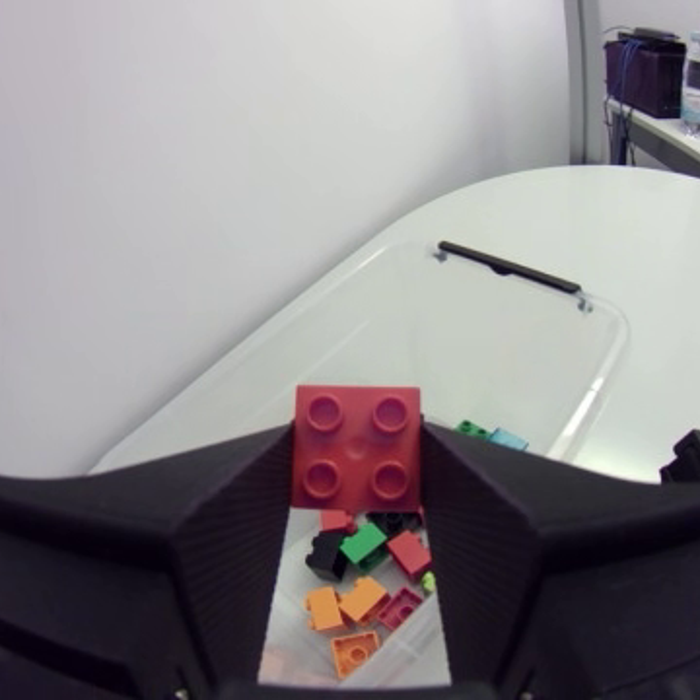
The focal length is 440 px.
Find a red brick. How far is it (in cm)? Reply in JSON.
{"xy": [358, 448], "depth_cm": 10.0}
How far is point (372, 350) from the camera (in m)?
0.335
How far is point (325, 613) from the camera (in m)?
0.254
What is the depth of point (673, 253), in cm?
51.2
